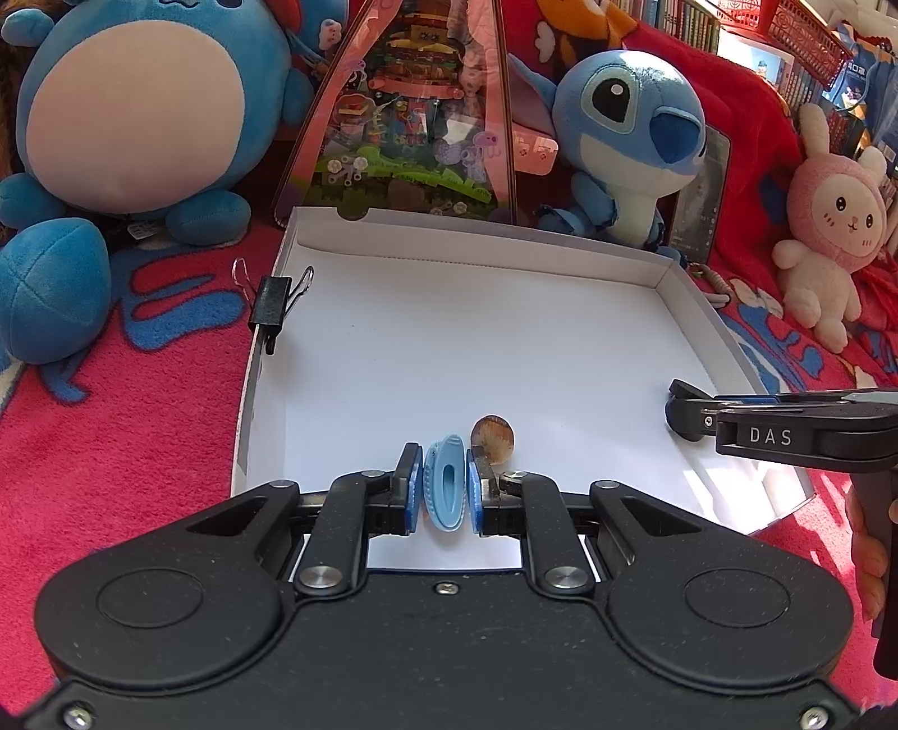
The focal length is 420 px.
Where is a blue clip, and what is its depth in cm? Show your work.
Pixel: (447, 489)
Edges: (444, 437), (444, 531)
Size in pixels = 531 - 437 = 94 px
True size: about 3.7 cm
Distance = focal length * true size / size in pixels = 420 * 3.7 / 94 = 16.5 cm
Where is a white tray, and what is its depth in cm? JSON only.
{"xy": [562, 247], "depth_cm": 28.8}
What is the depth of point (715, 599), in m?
0.05
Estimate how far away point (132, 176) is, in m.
0.18
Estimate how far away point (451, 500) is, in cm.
15.6
